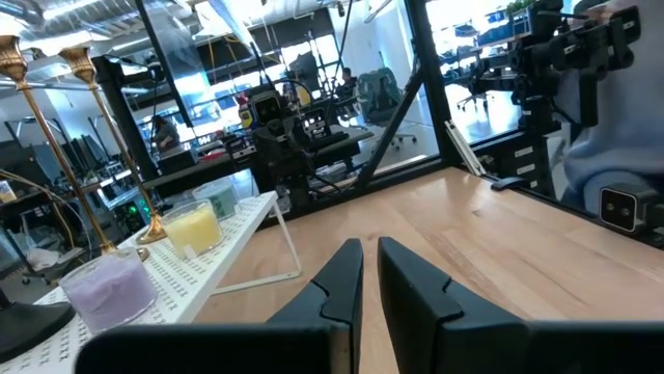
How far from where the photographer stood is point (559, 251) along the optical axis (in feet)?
1.263

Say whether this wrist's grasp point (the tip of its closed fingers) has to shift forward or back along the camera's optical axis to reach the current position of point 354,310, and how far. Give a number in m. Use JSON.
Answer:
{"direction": "back", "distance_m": 0.046}

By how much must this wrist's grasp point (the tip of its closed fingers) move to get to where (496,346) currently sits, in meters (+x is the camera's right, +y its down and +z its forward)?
(0.010, 0.000, -0.069)

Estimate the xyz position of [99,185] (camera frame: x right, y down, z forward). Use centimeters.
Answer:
(-281.9, -5.9, 397.6)

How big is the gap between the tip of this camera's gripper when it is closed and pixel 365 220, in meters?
0.529

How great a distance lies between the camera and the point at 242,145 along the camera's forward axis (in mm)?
584

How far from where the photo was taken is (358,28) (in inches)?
187.00

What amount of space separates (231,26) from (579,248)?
4690 mm

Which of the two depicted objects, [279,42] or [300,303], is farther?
[279,42]

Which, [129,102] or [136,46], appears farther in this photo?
[136,46]

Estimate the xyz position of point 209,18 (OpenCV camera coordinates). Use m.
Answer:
(-1.579, -2.158, 4.180)

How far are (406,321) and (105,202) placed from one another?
5.020m

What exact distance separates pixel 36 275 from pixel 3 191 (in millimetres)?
979

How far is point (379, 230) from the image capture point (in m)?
0.584

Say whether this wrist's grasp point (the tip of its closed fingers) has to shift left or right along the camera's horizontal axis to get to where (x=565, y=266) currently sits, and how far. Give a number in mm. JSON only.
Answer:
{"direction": "right", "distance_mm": 240}

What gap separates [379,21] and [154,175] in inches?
173.90

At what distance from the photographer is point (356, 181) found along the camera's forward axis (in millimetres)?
768

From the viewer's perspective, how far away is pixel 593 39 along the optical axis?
591 millimetres

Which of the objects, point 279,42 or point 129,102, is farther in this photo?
point 279,42

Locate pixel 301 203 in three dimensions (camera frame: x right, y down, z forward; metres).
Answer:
(-0.077, 0.029, 0.775)

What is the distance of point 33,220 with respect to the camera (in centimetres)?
368.8

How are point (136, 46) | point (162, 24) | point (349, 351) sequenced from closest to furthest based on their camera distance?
point (349, 351) < point (162, 24) < point (136, 46)

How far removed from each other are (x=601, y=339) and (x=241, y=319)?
47.3 centimetres

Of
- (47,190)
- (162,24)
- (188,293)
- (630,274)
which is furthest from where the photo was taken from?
(47,190)

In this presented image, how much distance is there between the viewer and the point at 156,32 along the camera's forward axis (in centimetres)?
90.6

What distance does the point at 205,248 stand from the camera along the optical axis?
334mm

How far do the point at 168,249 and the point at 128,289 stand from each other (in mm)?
149
